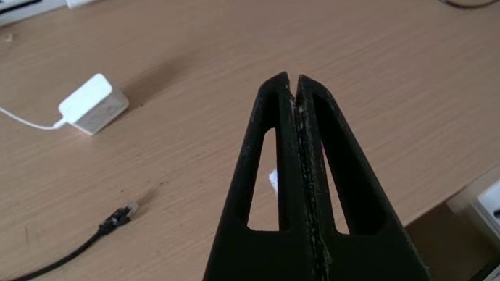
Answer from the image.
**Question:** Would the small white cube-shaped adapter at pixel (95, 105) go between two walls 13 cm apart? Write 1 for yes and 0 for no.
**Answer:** 1

